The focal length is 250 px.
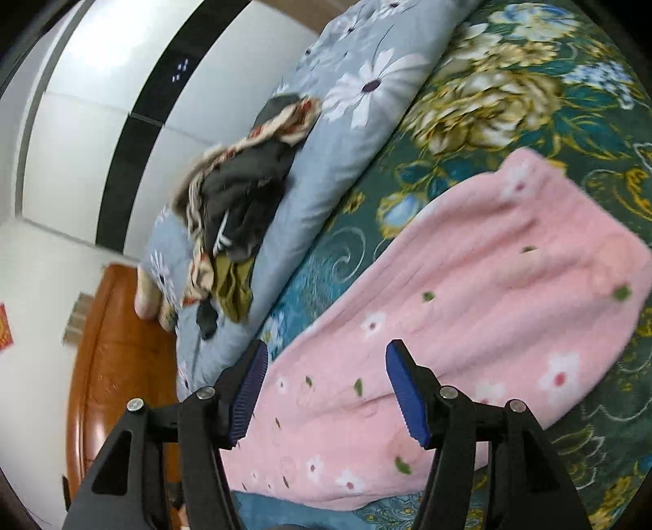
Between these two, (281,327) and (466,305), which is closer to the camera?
(466,305)

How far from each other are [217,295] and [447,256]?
41.4 cm

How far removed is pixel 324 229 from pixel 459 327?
0.29 m

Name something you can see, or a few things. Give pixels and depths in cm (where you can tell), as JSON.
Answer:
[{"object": "green floral blanket", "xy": [571, 102]}, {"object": "pink fleece garment", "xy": [469, 310], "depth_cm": 16.5}, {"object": "grey-blue flowered quilt", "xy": [359, 106], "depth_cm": 33.6}, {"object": "wooden headboard", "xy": [114, 367]}]

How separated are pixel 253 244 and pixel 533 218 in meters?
0.48

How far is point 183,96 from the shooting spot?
106.3 centimetres

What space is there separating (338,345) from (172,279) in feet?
3.02

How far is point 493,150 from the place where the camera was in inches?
7.90

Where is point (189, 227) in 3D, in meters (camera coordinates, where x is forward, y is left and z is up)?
(0.534, 0.329, 0.128)

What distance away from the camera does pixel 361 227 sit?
346mm

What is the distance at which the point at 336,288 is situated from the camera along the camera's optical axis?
35.4 centimetres

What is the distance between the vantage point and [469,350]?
15.7 centimetres

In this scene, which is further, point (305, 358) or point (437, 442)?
point (305, 358)

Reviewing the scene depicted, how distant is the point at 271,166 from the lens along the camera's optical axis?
0.45 metres

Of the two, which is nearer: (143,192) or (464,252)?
(464,252)

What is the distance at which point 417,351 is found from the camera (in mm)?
196

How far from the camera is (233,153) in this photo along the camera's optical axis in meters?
0.47

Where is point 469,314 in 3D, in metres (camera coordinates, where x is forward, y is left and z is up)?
(0.164, -0.108, -0.025)
